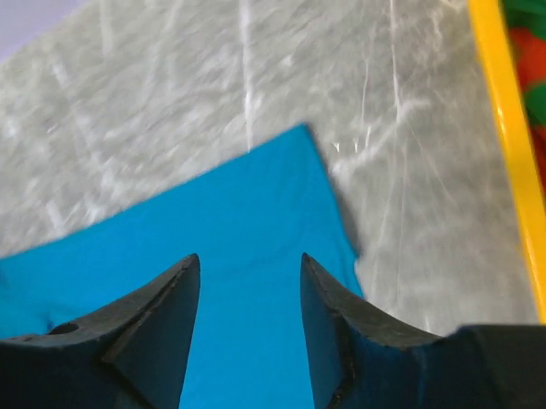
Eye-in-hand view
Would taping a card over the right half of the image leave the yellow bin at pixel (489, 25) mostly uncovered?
no
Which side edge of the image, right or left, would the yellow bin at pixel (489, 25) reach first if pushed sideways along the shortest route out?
right
